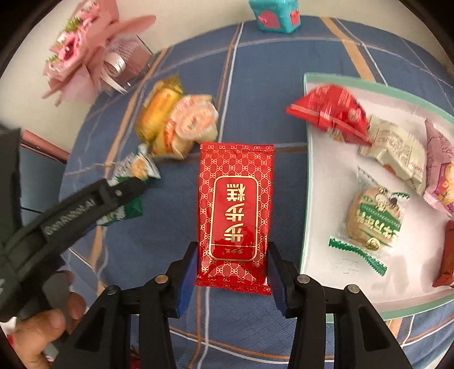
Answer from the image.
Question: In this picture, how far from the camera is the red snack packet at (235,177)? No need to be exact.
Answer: 12 centimetres

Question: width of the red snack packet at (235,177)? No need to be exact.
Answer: 5 centimetres

